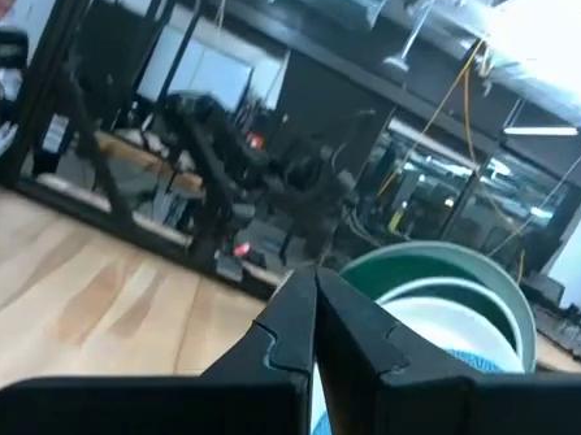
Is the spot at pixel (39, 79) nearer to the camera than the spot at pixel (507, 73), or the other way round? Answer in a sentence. It's the spot at pixel (39, 79).
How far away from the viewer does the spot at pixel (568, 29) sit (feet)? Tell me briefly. Estimated at 11.2 ft.
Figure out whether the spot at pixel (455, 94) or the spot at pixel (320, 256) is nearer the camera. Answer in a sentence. It looks like the spot at pixel (320, 256) is nearer.
